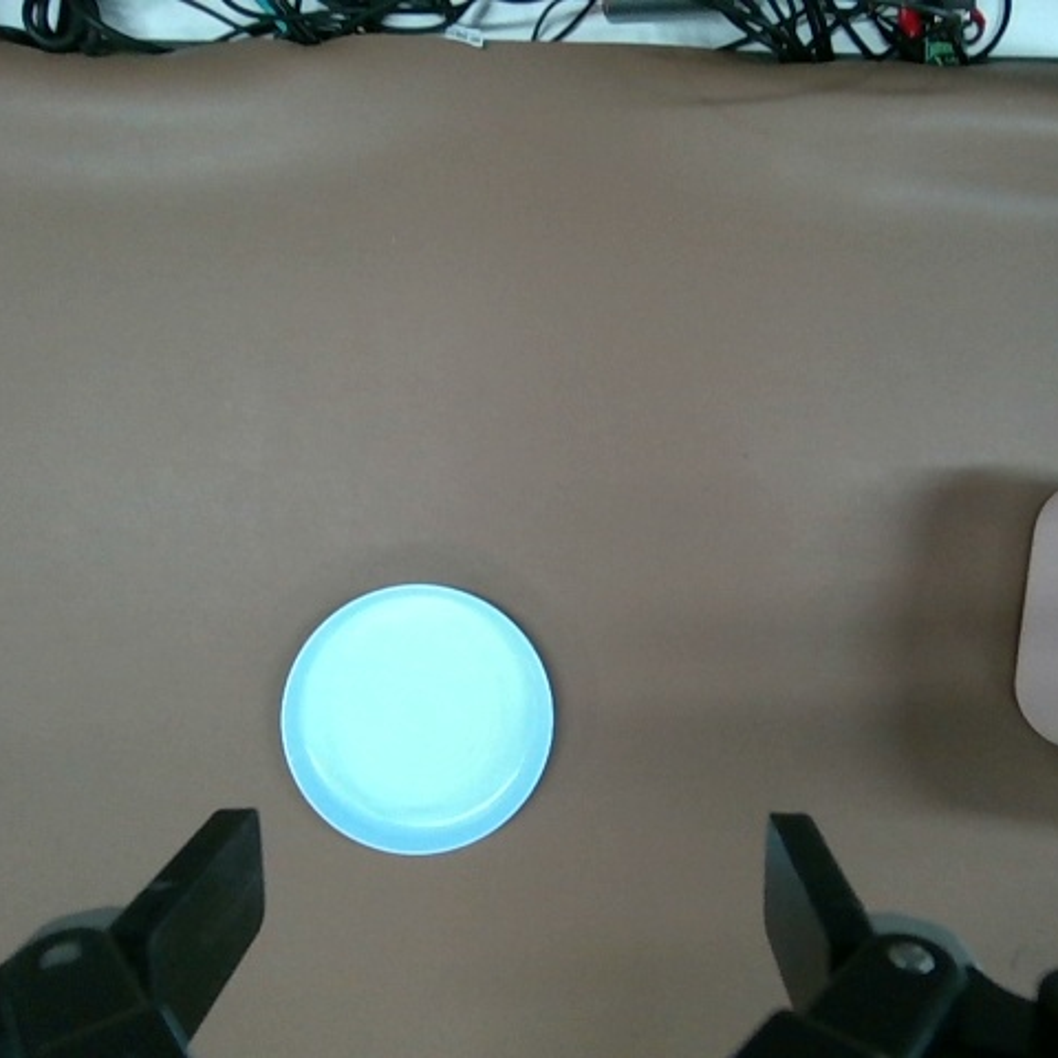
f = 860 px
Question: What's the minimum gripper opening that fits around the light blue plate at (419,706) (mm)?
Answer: ~185mm

